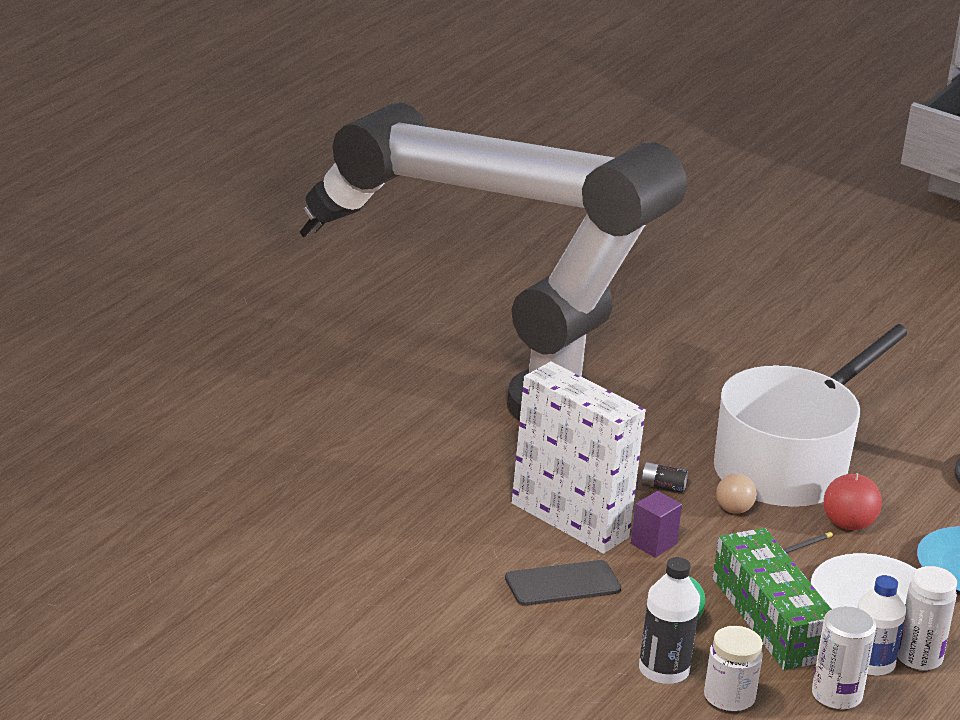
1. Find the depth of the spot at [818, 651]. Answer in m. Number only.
3.47
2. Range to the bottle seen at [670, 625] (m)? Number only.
3.45
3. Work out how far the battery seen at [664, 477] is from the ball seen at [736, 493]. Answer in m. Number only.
0.11
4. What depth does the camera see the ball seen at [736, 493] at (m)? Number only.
3.81
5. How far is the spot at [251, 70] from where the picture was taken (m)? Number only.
4.96
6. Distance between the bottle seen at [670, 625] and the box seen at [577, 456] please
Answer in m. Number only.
0.34
